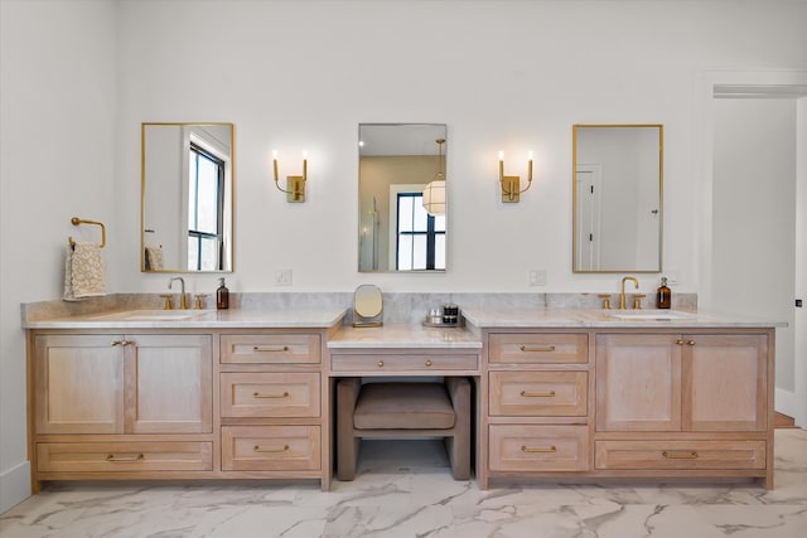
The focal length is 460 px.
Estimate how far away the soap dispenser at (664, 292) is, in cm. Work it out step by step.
Edge pixels: (663, 276), (663, 309)
True size ≈ 19.6 cm
Size in pixels = 309 - 276 = 33 px
Distance = focal length · true size / size in pixels = 460 · 19.6 / 33 = 273.2 cm
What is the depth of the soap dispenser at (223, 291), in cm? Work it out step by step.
Edge pixels: (222, 277), (223, 310)
True size ≈ 19.5 cm
Size in pixels = √((223 - 222)² + (310 - 277)²) = 33 px
Distance = focal length · true size / size in pixels = 460 · 19.5 / 33 = 271.8 cm
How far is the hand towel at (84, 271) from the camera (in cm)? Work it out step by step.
Edge pixels: (83, 242), (83, 298)
True size ≈ 29.0 cm
Size in pixels = 298 - 242 = 56 px
Distance = focal length · true size / size in pixels = 460 · 29.0 / 56 = 238.2 cm
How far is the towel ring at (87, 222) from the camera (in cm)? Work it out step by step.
Edge pixels: (71, 217), (106, 244)
True size ≈ 23.3 cm
Size in pixels = √((106 - 71)² + (244 - 217)²) = 44 px
Distance = focal length · true size / size in pixels = 460 · 23.3 / 44 = 243.6 cm
